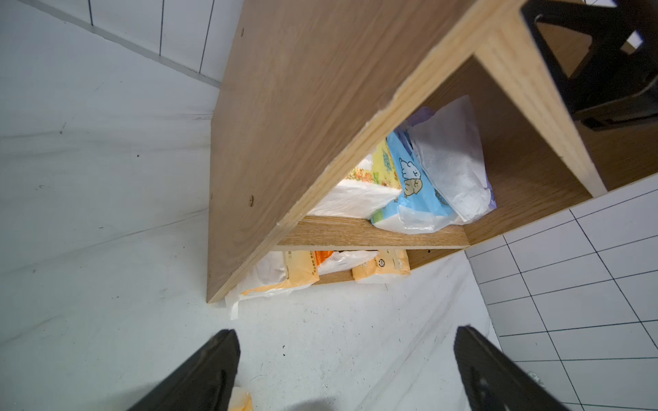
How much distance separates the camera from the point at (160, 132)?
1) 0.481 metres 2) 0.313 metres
2
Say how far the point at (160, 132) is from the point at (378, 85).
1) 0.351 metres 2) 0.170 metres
1
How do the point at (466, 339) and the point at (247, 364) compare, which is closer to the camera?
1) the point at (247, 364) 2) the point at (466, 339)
2
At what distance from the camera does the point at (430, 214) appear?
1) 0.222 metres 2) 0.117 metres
1
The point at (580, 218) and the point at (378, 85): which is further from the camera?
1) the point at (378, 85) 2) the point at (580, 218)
2
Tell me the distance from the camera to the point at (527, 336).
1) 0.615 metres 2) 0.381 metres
1
